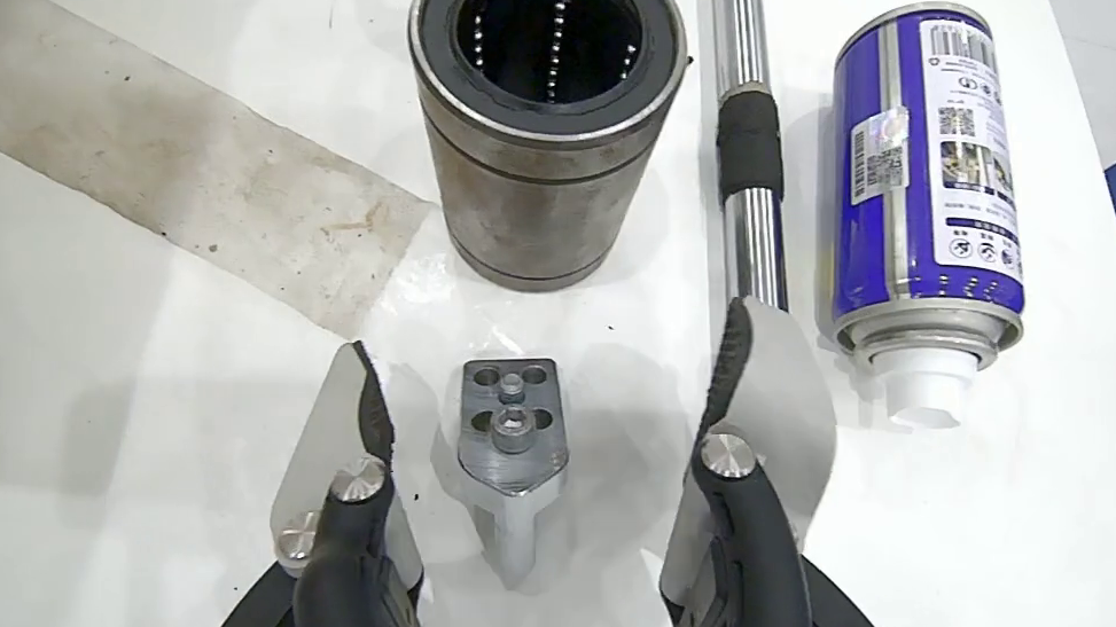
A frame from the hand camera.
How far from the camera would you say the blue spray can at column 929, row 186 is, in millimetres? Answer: 128 mm
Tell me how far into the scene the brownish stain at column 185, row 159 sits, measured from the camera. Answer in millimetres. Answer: 159 mm
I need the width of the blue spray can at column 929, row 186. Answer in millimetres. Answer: 43 mm
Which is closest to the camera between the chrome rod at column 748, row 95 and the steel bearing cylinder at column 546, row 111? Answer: The steel bearing cylinder
